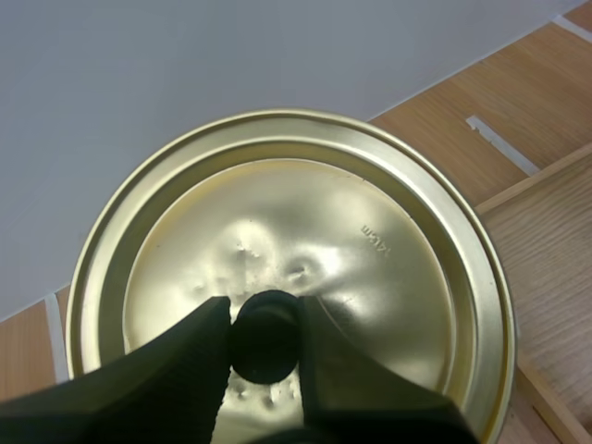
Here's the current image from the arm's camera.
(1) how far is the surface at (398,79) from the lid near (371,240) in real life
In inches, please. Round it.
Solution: 10 inches.
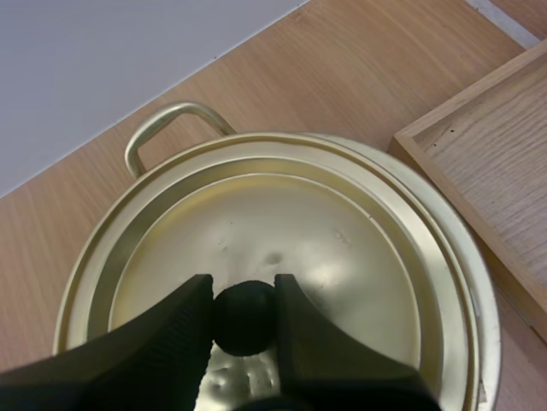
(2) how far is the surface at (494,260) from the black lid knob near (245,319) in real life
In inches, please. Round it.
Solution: 6 inches.
